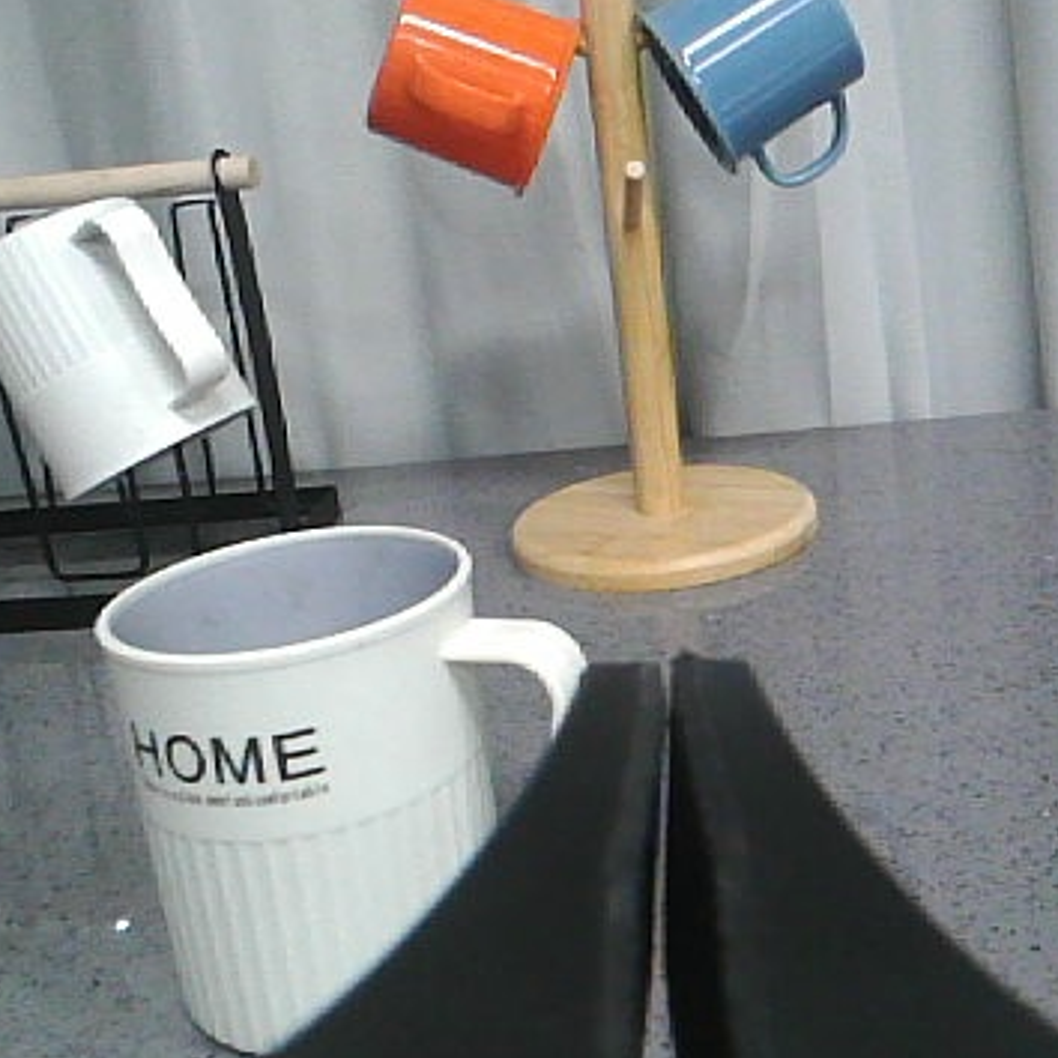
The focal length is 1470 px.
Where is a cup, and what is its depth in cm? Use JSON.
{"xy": [760, 46], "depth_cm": 56.7}
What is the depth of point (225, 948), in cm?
31.9
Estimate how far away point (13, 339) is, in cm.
56.9
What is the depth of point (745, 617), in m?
0.549
